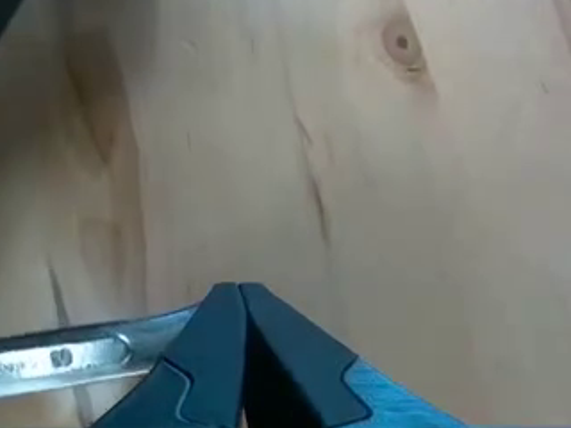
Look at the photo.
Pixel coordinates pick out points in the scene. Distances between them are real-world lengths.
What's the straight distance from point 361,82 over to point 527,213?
47 mm.
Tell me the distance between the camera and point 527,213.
138 mm.
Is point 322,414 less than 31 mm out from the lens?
No.
